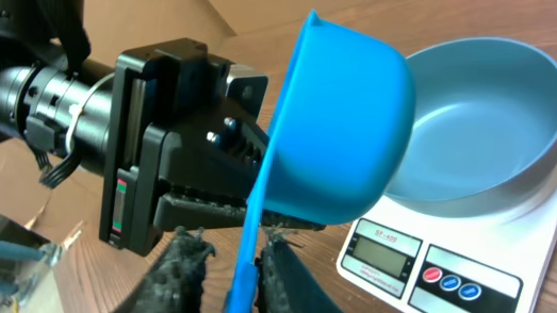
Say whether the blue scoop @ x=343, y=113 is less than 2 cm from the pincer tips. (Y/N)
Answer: N
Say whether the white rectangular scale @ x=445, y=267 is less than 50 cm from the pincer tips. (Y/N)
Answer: Y
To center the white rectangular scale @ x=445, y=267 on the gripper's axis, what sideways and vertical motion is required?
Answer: 17.4 cm right and 15.6 cm down
